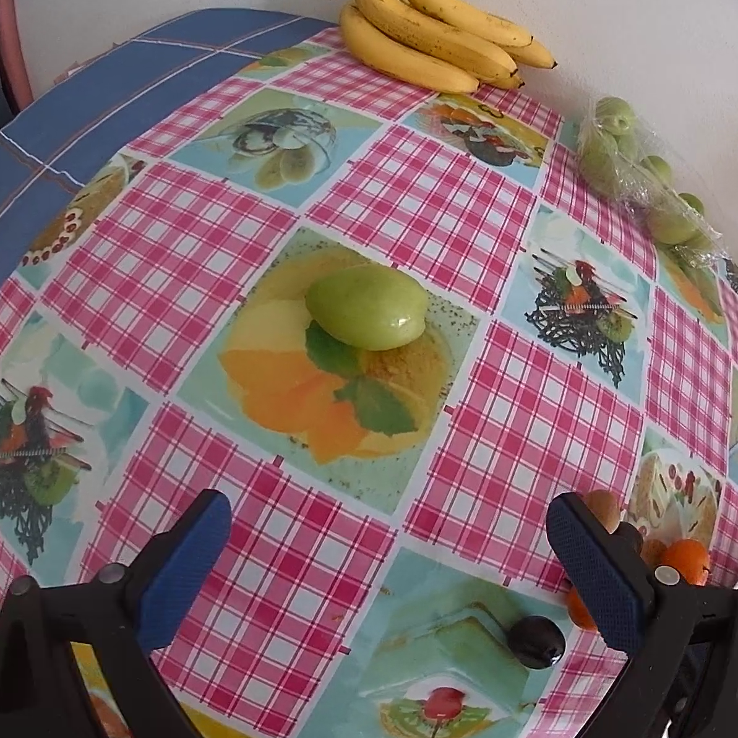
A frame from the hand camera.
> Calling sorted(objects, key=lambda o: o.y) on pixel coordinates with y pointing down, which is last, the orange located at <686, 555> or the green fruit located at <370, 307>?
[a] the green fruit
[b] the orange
b
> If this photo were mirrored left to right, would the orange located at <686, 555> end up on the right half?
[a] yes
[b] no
b
